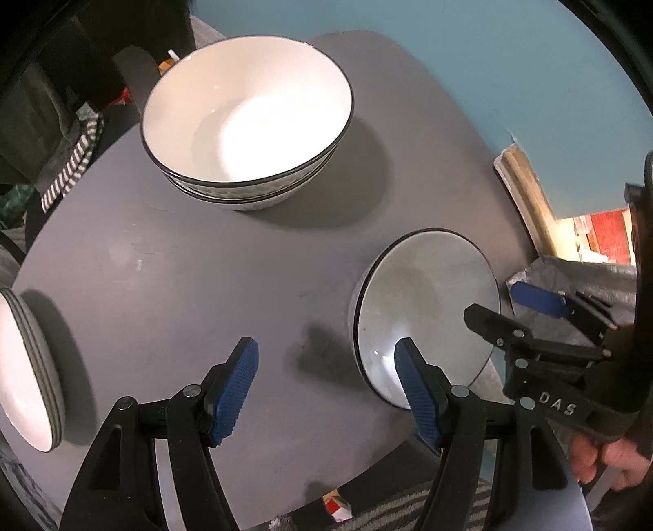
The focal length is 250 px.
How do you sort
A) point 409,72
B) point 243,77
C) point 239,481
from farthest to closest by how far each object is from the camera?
point 409,72
point 239,481
point 243,77

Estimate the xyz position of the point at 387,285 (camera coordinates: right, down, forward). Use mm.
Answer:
(51, 7, 191)

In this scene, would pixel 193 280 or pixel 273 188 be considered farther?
pixel 193 280

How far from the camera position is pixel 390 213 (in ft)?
0.642

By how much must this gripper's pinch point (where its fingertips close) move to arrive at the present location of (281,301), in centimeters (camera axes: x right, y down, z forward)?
(-2.8, -1.7, 4.7)

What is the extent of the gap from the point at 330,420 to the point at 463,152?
0.292m

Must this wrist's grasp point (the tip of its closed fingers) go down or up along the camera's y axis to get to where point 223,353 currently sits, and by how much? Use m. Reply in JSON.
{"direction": "down", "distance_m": 0.021}

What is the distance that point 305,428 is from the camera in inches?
6.99

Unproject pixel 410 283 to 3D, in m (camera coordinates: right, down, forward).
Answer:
(0.072, 0.006, 0.197)

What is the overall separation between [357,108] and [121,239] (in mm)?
233

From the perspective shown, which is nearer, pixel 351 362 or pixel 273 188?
pixel 273 188

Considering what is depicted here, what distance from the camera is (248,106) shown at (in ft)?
0.505

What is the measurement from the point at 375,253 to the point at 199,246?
0.133 m

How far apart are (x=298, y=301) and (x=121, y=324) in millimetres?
148

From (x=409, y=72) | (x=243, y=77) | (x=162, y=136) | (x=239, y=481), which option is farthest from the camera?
(x=409, y=72)

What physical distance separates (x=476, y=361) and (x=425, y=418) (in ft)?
0.356

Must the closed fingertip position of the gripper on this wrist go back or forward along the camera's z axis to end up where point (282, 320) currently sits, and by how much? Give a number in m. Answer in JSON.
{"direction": "forward", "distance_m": 0.047}

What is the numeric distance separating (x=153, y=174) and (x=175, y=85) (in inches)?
3.36

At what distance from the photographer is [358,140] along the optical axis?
0.629 feet

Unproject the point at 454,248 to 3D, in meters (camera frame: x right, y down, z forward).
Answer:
(0.089, -0.018, 0.152)

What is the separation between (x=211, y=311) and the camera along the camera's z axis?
0.167 m

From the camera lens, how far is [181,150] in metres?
0.124

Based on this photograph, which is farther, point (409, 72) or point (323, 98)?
point (409, 72)

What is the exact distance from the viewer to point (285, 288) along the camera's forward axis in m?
0.178

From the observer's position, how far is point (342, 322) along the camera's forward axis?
0.609 ft

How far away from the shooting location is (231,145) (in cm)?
15.7

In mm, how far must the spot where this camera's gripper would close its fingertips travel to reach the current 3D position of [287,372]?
64
